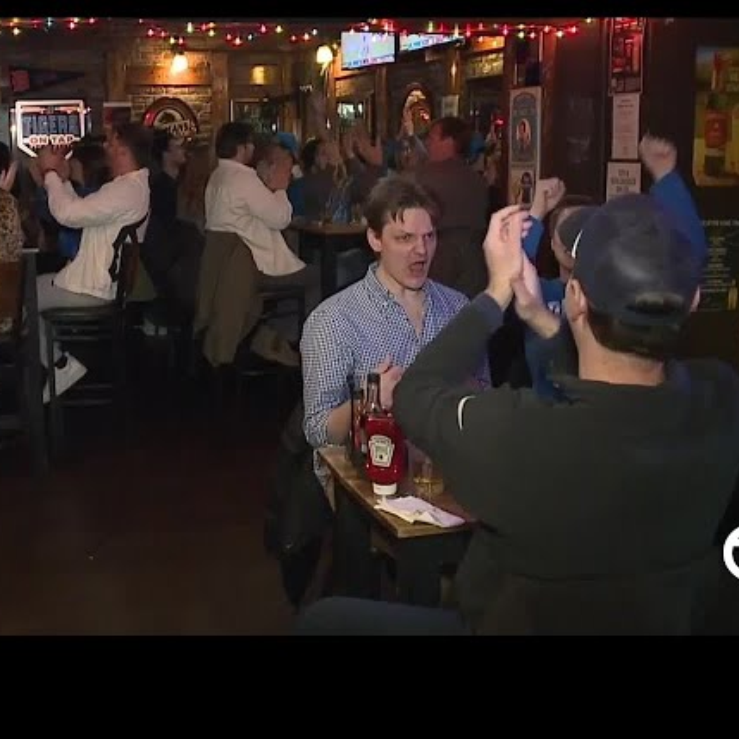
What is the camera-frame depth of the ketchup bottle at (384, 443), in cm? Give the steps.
Opposite edges: (378, 373), (387, 498)
Real span across the view ≈ 26.5 cm
Span in the image = √((387 − 378)² + (498 − 373)²) = 125 px
Focal length ≈ 1080 px
Depth = focal length × real span ÷ span in the image = 1080 × 26.5 ÷ 125 = 229.0 cm
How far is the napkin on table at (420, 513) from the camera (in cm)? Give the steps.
Opposite edges: (375, 503), (465, 520)
Real span across the view ≈ 18.6 cm
Span in the image = √((465 − 375)² + (520 − 503)²) = 92 px
Depth = focal length × real span ÷ span in the image = 1080 × 18.6 ÷ 92 = 218.3 cm
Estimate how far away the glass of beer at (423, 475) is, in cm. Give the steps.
Opposite edges: (408, 444), (437, 496)
Real span across the view ≈ 12.9 cm
Span in the image = √((437 − 408)² + (496 − 444)²) = 60 px
Depth = focal length × real span ÷ span in the image = 1080 × 12.9 ÷ 60 = 232.2 cm
